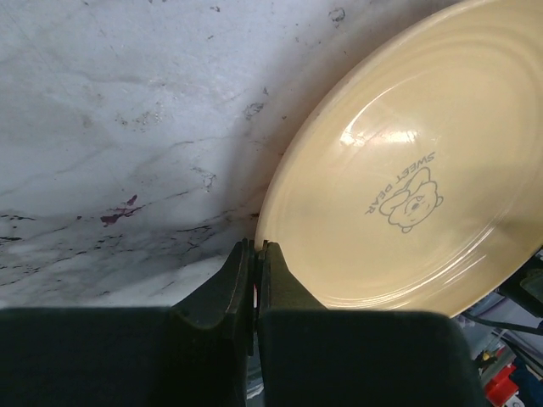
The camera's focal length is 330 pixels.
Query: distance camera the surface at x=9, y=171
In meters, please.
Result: Roughly 0.091 meters
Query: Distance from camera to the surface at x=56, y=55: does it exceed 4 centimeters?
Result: Yes
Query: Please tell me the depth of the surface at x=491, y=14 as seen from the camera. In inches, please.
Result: Roughly 4.9 inches
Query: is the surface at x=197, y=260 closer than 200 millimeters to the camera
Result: Yes
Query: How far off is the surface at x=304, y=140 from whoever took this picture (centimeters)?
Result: Roughly 12.5 centimeters
